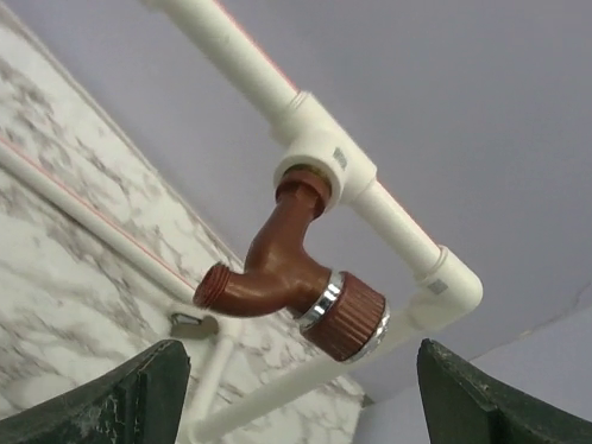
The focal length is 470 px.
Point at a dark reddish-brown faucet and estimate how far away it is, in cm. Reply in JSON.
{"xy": [342, 315], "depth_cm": 20.1}
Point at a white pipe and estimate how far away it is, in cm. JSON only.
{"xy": [202, 20], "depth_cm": 23.0}
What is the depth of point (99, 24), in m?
0.65
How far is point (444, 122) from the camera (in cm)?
59.4
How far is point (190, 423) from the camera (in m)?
0.53
